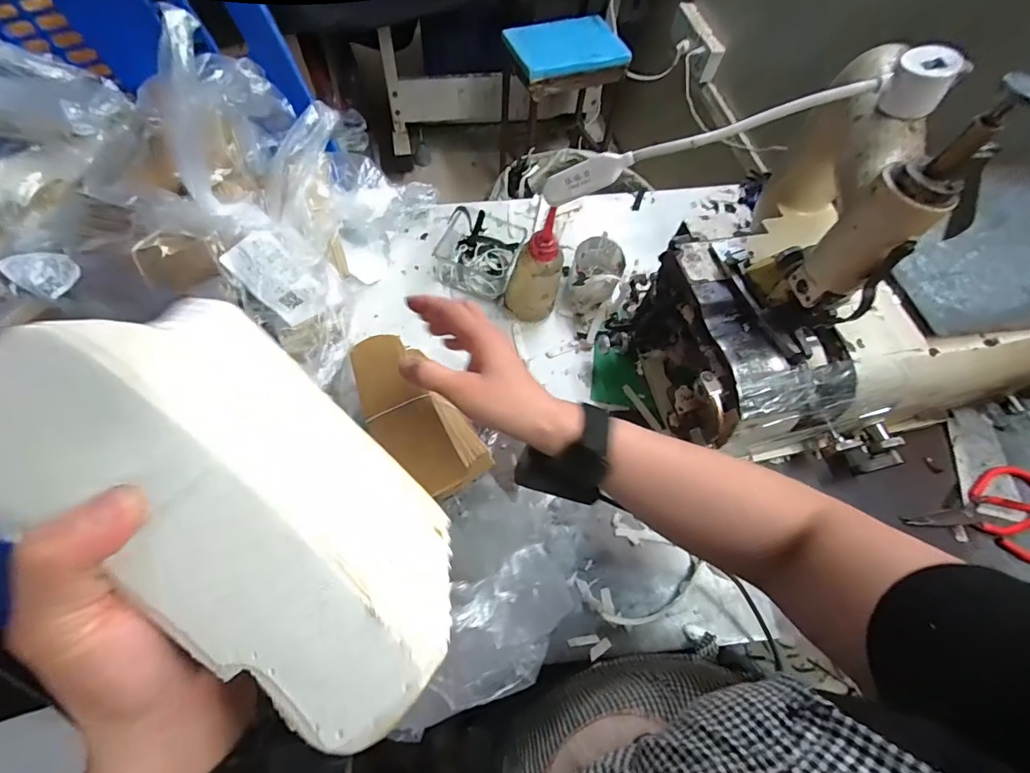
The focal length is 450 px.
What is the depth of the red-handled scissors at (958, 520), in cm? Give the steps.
Opposite edges: (902, 520), (1029, 562)
True span parallel to the image plane ≈ 15.2 cm
Span in pixels = √((1029 − 902)² + (562 − 520)²) = 134 px
Depth = focal length × true span ÷ span in pixels = 450 × 15.2 ÷ 134 = 51.0 cm
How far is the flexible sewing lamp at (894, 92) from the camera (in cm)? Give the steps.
Opposite edges: (552, 205), (966, 61)
True span parallel to the image plane ≈ 37.6 cm
Span in pixels = √((966 − 552)² + (205 − 61)²) = 438 px
Depth = focal length × true span ÷ span in pixels = 450 × 37.6 ÷ 438 = 38.6 cm
